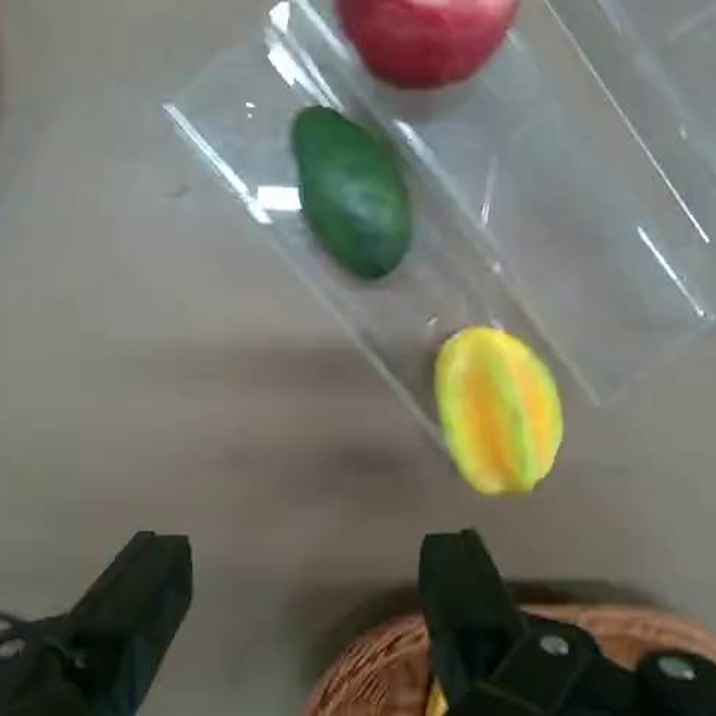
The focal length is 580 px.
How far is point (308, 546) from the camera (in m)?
0.420
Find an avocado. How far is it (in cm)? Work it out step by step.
Position in the image: (354, 188)
Edge pixels: (338, 112), (369, 280)
Span in pixels = sqrt((369 - 338)^2 + (280 - 112)^2) = 171 px
True span: about 9.0 cm
Depth = focal length * true span / span in pixels = 580 * 9.0 / 171 = 30.5 cm
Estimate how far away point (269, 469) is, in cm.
40.7
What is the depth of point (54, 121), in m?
0.356
